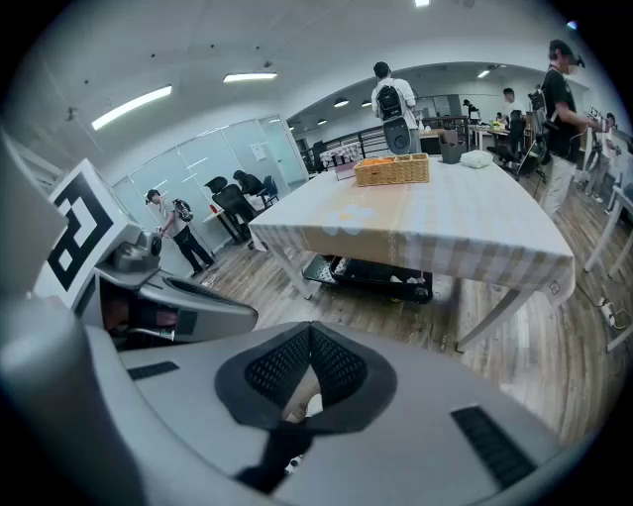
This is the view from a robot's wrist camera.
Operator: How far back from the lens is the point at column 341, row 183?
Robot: 75.7 cm
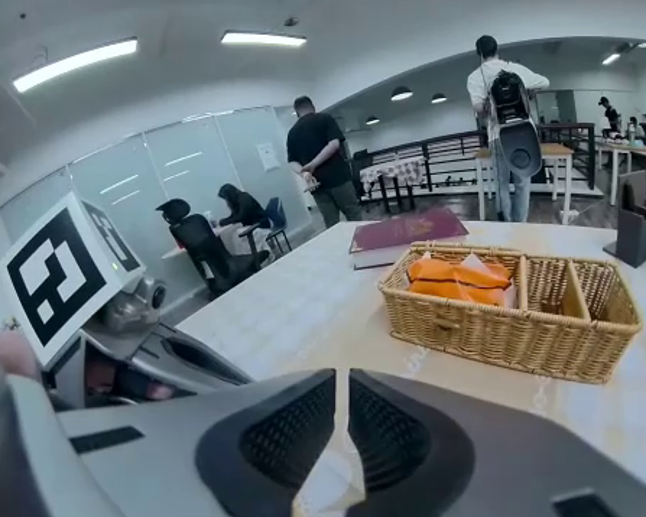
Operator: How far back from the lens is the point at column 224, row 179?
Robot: 314.0 cm
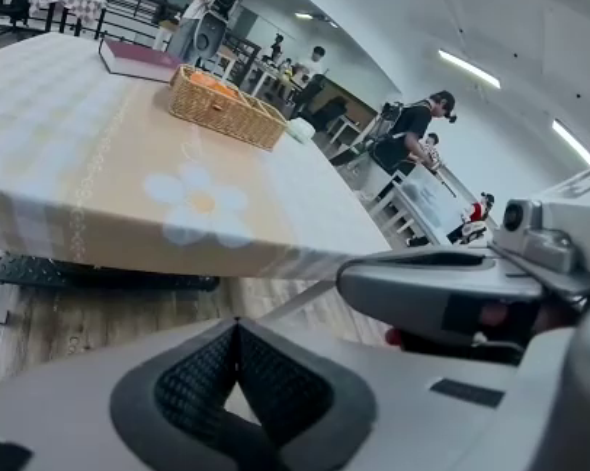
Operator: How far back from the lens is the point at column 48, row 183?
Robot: 13.8 cm
